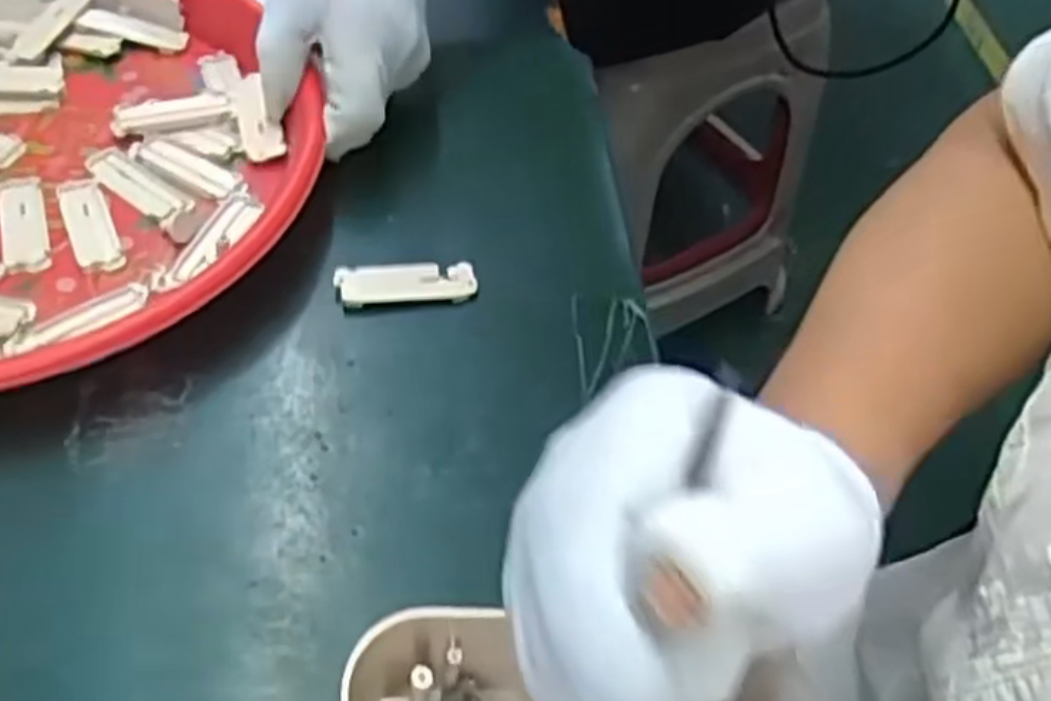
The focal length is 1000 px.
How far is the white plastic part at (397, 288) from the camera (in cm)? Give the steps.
Endpoints: (335, 289), (477, 281)
Physical span ≈ 6.2 cm
Span in pixels = √((477 − 335)² + (289 − 281)²) = 142 px
Depth = focal length × physical span / span in pixels = 1000 × 6.2 / 142 = 43.7 cm
